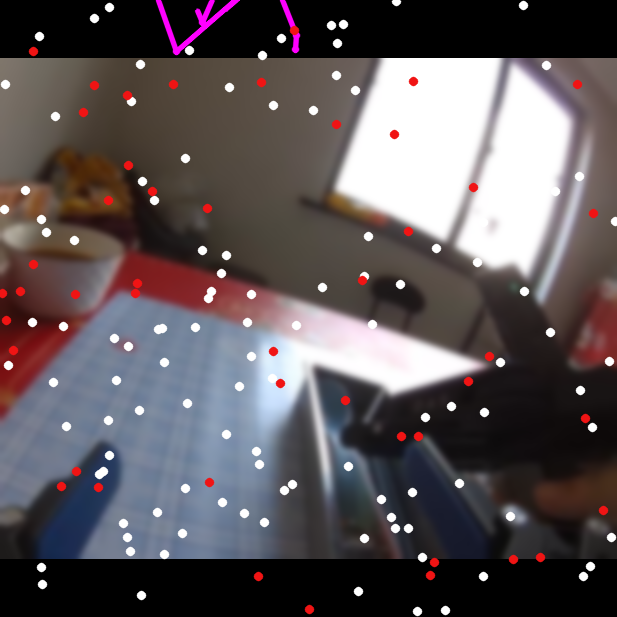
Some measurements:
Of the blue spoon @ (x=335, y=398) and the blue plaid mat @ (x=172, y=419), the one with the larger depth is the blue spoon.
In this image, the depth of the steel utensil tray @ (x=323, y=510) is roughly seventeen centimetres.
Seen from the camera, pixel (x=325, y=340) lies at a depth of fifty-three centimetres.
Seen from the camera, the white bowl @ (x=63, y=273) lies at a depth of twenty-six centimetres.
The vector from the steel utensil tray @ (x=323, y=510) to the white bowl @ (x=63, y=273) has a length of twenty-nine centimetres.
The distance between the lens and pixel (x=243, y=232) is one hundred thirty-one centimetres.
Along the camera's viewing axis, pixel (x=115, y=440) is twenty centimetres out.
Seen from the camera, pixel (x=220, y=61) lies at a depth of one hundred eight centimetres.
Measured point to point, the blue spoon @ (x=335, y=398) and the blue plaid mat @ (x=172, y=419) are fourteen centimetres apart.
